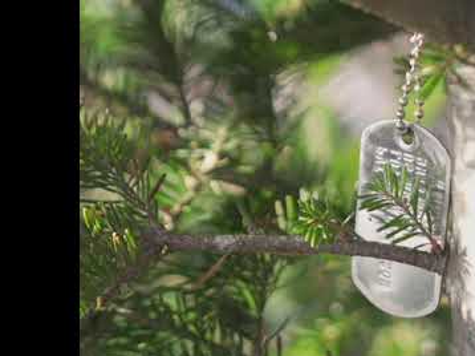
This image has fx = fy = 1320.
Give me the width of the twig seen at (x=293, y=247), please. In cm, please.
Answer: 0.4
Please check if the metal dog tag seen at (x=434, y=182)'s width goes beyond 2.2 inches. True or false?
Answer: false
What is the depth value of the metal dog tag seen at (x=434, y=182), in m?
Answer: 0.346
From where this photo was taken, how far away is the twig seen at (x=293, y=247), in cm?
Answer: 32.9
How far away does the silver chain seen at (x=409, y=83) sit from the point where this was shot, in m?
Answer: 0.334
